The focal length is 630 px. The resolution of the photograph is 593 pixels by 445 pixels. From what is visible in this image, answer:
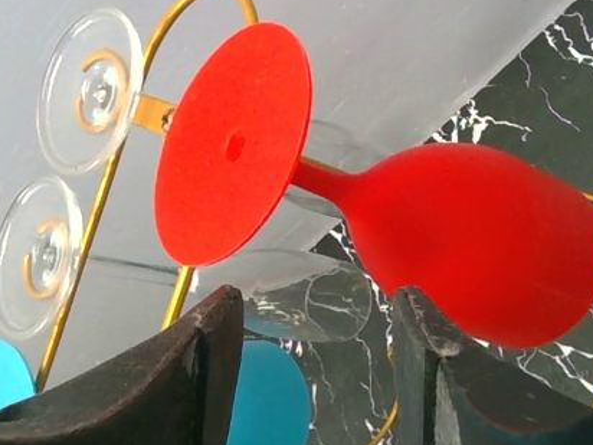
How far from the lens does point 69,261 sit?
26.2 centimetres

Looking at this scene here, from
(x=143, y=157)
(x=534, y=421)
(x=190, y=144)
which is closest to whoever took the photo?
(x=534, y=421)

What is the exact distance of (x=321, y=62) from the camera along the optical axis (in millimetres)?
459

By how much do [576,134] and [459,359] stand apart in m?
0.420

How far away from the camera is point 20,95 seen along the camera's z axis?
1.324 feet

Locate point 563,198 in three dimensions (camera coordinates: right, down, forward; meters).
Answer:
(0.105, -0.010, 0.236)

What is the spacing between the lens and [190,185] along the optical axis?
195 millimetres

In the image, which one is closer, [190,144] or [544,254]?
[190,144]

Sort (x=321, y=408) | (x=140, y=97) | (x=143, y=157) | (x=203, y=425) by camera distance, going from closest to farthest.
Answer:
(x=203, y=425)
(x=140, y=97)
(x=143, y=157)
(x=321, y=408)

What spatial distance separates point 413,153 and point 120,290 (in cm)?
42.9

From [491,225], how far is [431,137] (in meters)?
0.350

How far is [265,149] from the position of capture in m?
0.172

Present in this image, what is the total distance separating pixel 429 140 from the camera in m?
0.556

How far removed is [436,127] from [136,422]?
510 millimetres

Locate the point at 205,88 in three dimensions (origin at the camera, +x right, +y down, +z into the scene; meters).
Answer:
(-0.029, -0.043, 0.203)

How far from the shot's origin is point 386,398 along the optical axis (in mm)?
532

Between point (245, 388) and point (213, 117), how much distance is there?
7.65 inches

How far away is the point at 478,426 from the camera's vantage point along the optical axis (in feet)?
0.207

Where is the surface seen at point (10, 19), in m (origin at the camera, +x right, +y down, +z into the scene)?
(-0.160, -0.114, 0.363)

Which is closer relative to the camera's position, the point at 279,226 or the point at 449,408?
the point at 449,408

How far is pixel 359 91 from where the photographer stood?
0.494m

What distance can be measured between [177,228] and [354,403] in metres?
0.406
